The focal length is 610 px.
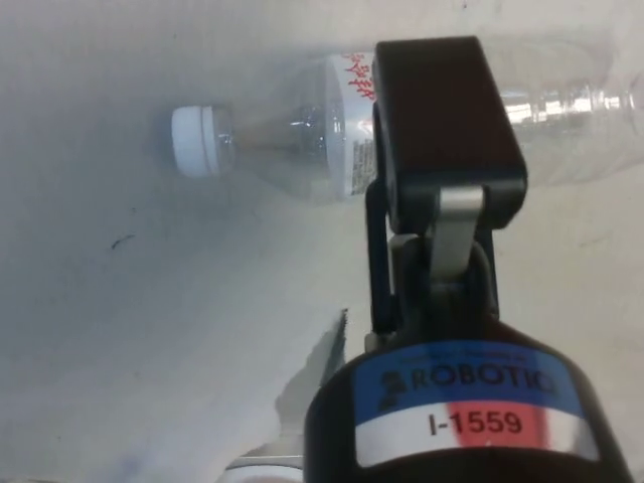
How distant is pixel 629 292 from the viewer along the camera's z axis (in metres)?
0.457

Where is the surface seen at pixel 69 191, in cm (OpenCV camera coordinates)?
(-13.6, -3.3, 33.1)

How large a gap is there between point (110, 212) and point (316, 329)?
0.166 m

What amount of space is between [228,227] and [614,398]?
40.3 centimetres

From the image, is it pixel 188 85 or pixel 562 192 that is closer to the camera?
pixel 188 85

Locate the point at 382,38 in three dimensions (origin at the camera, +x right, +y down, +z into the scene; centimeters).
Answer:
(2.9, -10.3, 29.7)

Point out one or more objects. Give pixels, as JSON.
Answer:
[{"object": "bottle", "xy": [302, 141]}]

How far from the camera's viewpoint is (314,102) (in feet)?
1.028

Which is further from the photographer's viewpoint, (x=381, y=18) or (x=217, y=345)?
(x=217, y=345)

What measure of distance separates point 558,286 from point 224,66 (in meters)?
0.285

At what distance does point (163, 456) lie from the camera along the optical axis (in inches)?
20.44

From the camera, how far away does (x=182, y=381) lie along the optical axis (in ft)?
1.495

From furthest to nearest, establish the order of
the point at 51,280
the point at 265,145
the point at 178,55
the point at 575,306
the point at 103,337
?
1. the point at 575,306
2. the point at 103,337
3. the point at 51,280
4. the point at 265,145
5. the point at 178,55

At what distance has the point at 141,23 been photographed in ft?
0.906

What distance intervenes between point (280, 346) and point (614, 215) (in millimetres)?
243

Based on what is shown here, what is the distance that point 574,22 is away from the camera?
0.304 meters

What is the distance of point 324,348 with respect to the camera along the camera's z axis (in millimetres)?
453

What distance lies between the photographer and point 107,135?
311mm
